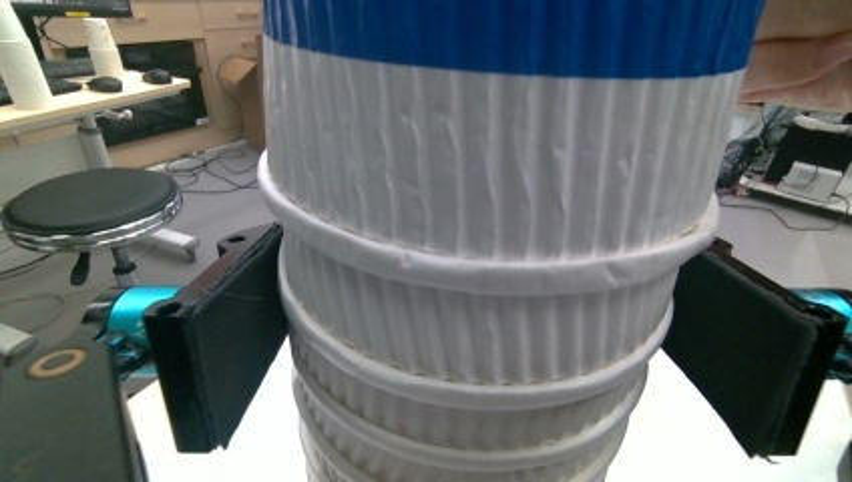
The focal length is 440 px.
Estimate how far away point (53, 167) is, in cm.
147.1
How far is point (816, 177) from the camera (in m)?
2.184
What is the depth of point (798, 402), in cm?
6.4
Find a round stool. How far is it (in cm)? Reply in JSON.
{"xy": [91, 205], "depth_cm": 89.7}
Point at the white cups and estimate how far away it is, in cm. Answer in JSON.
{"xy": [483, 302], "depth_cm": 5.0}
